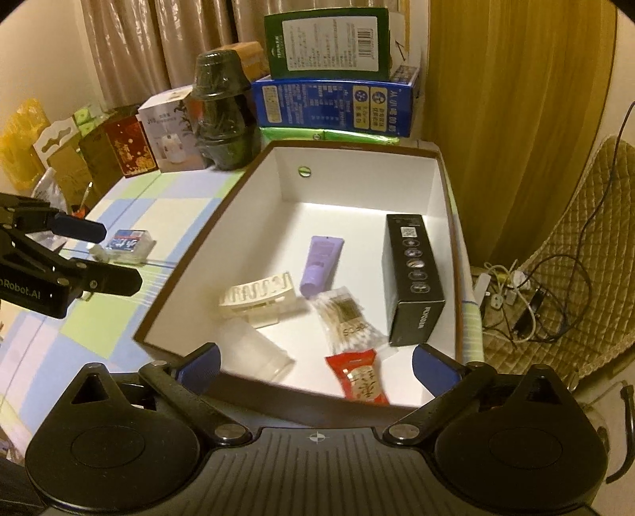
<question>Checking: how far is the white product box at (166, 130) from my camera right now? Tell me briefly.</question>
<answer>About 53.8cm from the camera.</answer>
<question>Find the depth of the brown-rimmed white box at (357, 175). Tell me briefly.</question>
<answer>Somewhere near 42.5cm.</answer>
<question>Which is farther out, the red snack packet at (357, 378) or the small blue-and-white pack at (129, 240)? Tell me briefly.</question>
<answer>It would be the small blue-and-white pack.</answer>
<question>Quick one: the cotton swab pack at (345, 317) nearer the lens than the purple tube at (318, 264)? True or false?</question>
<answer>True</answer>
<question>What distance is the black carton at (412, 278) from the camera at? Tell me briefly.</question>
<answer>About 27.0cm.</answer>
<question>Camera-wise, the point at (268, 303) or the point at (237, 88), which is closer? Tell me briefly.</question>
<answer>The point at (268, 303) is the nearer one.</answer>
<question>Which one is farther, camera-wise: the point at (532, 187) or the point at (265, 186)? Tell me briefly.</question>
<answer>The point at (532, 187) is further away.</answer>
